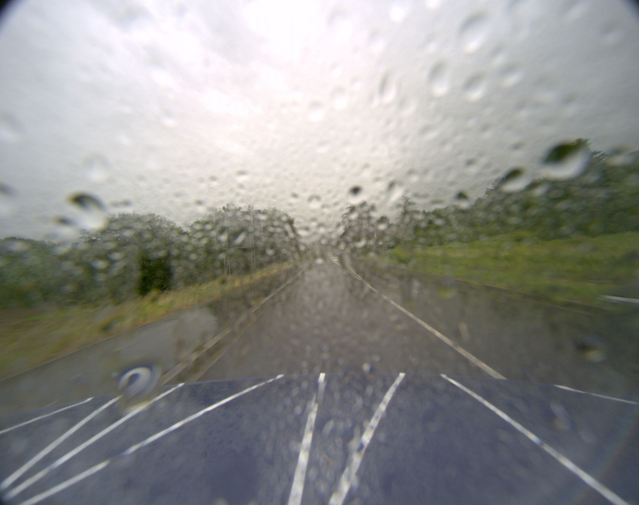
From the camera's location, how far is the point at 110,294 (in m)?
24.5

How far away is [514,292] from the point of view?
717 centimetres

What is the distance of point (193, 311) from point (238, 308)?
1.29m

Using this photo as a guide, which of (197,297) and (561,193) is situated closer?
(197,297)

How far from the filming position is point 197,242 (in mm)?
47003

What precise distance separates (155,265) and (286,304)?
26.3 m

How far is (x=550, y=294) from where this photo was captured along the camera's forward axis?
19.9 feet

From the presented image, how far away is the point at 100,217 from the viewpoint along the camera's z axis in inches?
1047

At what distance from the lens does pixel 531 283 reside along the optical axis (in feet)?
25.2

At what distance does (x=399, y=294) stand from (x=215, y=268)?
105ft

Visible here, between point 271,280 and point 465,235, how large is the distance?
6638 centimetres

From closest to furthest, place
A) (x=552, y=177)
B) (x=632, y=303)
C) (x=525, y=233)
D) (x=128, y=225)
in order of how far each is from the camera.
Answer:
1. (x=632, y=303)
2. (x=128, y=225)
3. (x=552, y=177)
4. (x=525, y=233)

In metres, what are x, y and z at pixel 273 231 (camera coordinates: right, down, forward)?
(-11.31, -5.13, 57.47)

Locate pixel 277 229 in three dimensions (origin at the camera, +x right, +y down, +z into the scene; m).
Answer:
(-10.41, -5.62, 58.20)

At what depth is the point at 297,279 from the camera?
14.5 meters

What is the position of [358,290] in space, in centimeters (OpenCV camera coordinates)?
(154, 149, 925)

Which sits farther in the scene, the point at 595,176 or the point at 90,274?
the point at 595,176

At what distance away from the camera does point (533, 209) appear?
50263 millimetres

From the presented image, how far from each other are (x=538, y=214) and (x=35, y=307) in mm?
90842

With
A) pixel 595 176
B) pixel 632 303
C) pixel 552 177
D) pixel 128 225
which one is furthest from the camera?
pixel 552 177

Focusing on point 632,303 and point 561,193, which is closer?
point 632,303

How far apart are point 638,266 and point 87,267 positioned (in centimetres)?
3800

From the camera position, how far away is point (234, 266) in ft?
130
